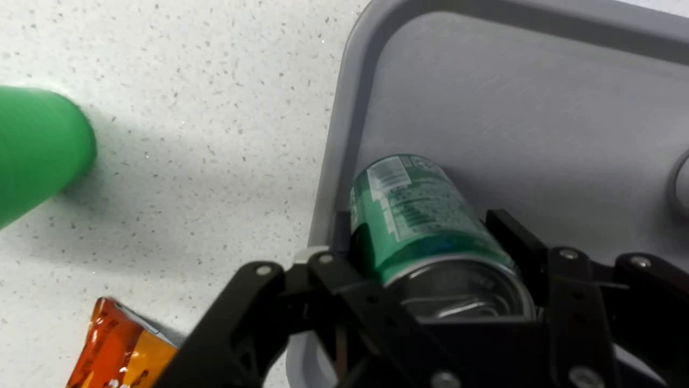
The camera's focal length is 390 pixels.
From the camera, how far is point <318, 52>? Answer in a sentence. Point <318, 52> sits about 222 millimetres away.
Compute the depth of point <483, 197> in camera coordinates. Answer in a sentence. That's 249 millimetres.
What depth would a depth sensor at the camera report for point <423, 202>? Tell me briefly. Estimated at 149 millimetres.
How do point <145, 34> and point <575, 256> compare, which is closer to the camera? Answer in a sentence. It looks like point <575, 256> is nearer.
